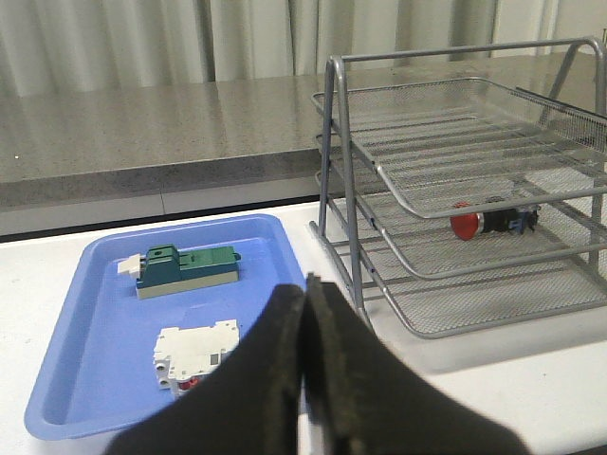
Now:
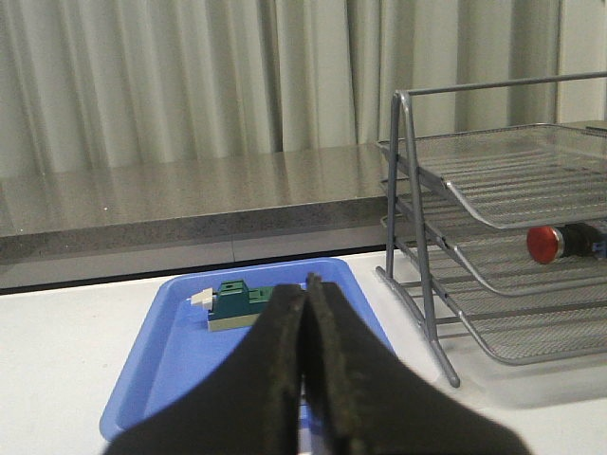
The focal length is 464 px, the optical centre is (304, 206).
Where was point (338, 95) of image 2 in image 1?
[274, 22]
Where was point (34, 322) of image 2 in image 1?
out of view
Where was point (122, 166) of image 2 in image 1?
[34, 95]
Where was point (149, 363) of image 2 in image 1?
[75, 340]
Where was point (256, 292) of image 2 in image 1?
[187, 257]
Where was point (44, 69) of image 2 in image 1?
out of view
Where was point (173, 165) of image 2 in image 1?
[93, 96]
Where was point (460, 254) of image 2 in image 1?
[388, 238]
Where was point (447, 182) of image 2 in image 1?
[377, 166]
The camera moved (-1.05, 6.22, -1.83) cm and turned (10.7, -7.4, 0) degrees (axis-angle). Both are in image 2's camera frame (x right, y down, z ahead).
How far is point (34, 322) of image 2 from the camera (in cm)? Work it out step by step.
Match in image 1: out of view, so can't triangulate
Depth ~ 63.4 cm
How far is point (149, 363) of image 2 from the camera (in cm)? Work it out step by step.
Match in image 1: (75, 340)
Lens distortion: small
Without the rotation = (75, 340) rotated by (-10.7, 7.4, 0) degrees = (132, 430)
Disparity in y = 430 - 363 = 67 px
Pixels from centre = 430 - 206 = 224 px
Depth = (focal length * move down - pixels from centre * move ahead) / disparity = (464 * 6.22 - 224 * (-1.83)) / 67 = (2886.08 - (-409.92)) / 67 = 3296 / 67 = 49.2 cm
